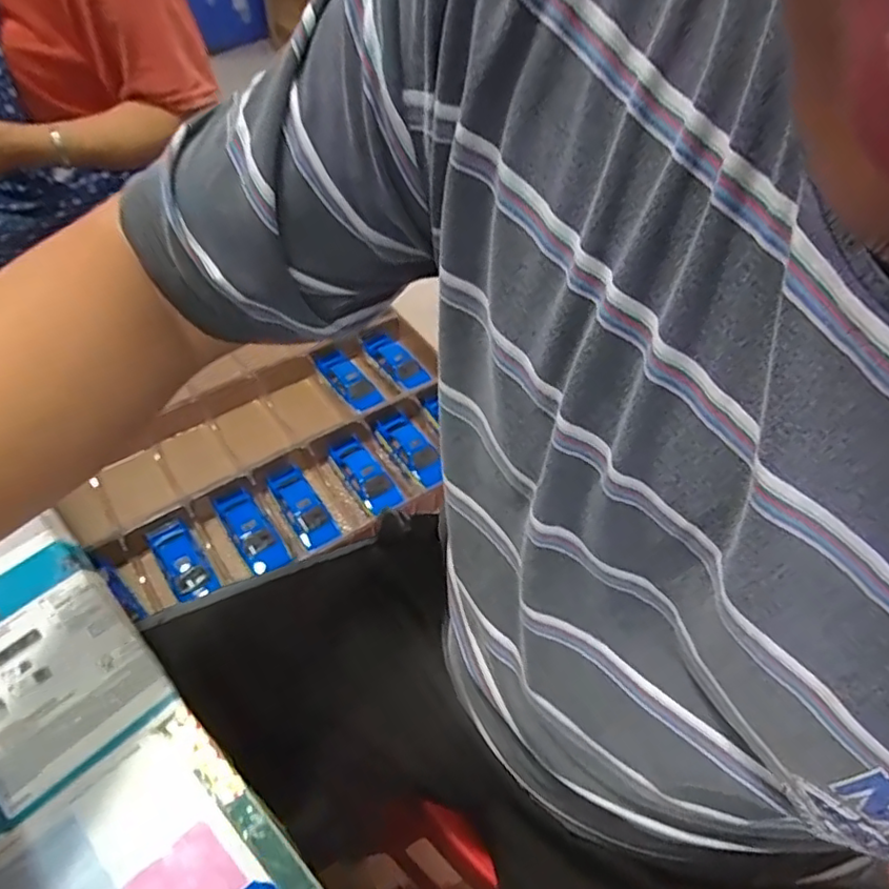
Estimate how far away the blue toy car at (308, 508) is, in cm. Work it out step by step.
Endpoints: (278, 468), (327, 546)
Physical size ≈ 11.0 cm
Size in pixels = sqrt((327 - 278)^2 + (546 - 468)^2) = 92 px
Focal length ≈ 630 px
Depth = focal length * physical size / size in pixels = 630 * 11.0 / 92 = 75.3 cm
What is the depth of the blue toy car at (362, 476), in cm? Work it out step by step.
Endpoints: (338, 441), (392, 509)
Physical size ≈ 10.8 cm
Size in pixels = sqrt((392 - 338)^2 + (509 - 441)^2) = 87 px
Depth = focal length * physical size / size in pixels = 630 * 10.8 / 87 = 78.2 cm
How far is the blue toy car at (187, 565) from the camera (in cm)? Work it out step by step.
Endpoints: (164, 524), (202, 597)
Physical size ≈ 9.4 cm
Size in pixels = sqrt((202 - 164)^2 + (597 - 524)^2) = 82 px
Depth = focal length * physical size / size in pixels = 630 * 9.4 / 82 = 72.2 cm
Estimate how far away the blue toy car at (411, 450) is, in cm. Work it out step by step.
Endpoints: (380, 418), (440, 483)
Physical size ≈ 11.5 cm
Size in pixels = sqrt((440 - 380)^2 + (483 - 418)^2) = 88 px
Depth = focal length * physical size / size in pixels = 630 * 11.5 / 88 = 82.3 cm
